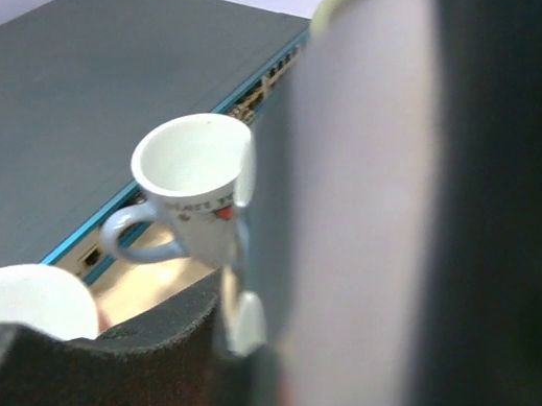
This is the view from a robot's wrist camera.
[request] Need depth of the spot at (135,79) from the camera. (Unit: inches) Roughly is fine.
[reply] The depth is 16 in.
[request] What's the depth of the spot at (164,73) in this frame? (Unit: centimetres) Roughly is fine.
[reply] Depth: 41 cm.
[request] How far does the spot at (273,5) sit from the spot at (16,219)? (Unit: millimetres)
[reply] ~398 mm
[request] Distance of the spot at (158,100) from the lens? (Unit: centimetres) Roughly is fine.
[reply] The depth is 38 cm.
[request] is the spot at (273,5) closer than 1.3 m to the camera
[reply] Yes.
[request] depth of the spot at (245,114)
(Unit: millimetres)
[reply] That's 400 mm.
